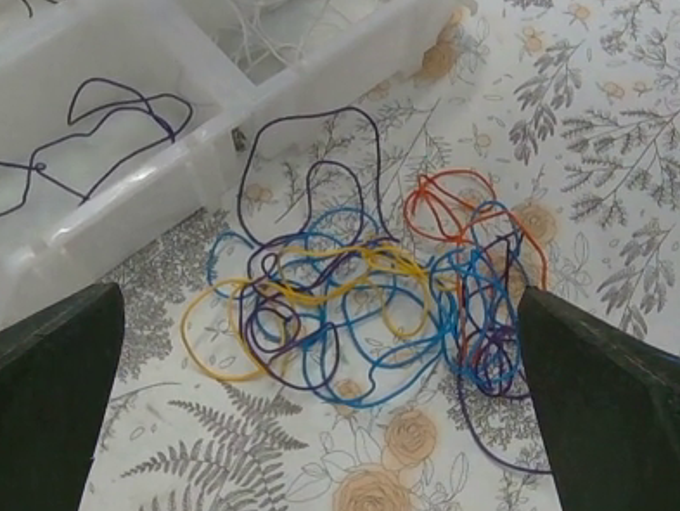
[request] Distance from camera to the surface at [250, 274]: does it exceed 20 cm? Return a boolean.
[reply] true
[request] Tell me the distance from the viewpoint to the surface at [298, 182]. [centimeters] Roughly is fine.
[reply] 42
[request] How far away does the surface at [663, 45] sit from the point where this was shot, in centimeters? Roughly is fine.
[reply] 47
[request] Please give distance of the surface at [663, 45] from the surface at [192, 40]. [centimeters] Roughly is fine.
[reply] 32
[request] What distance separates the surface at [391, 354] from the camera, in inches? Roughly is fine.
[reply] 15
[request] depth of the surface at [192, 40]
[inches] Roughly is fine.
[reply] 14
